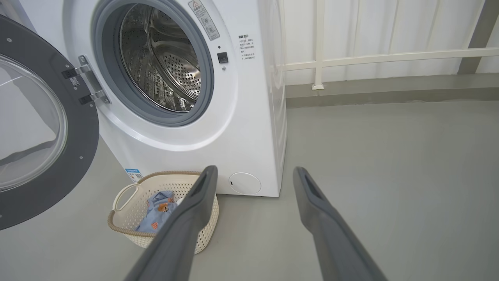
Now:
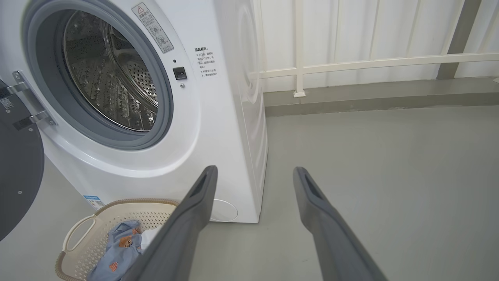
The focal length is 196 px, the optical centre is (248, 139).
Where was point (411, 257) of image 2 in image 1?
[421, 230]
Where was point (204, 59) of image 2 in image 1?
[245, 45]
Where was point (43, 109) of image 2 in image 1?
[100, 89]
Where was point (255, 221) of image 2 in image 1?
[277, 195]
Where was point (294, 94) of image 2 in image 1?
[313, 87]
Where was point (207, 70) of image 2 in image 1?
[247, 54]
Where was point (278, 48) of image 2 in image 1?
[299, 42]
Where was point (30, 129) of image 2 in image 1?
[91, 105]
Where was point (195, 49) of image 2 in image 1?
[239, 36]
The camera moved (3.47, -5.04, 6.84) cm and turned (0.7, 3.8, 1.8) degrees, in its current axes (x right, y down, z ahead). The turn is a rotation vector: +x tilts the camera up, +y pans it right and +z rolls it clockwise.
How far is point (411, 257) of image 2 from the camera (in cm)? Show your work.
In image 1: (421, 230)
Lens distortion: too large to triangulate
Depth ≈ 43.7 cm
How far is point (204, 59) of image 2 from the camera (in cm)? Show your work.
In image 1: (245, 45)
Lens distortion: small
Without the rotation = (245, 45) rotated by (-0.7, -3.8, -1.8) degrees = (229, 48)
Parallax in x = 229 - 204 = 25 px
Pixels from centre = 229 - 248 = -19 px
Depth = (focal length · move right - pixels from centre · move ahead) / parallax = (196 · 3.47 - (-19) · 6.84) / 25 = (680.12 - (-129.96)) / 25 = 810.08 / 25 = 32.4 cm
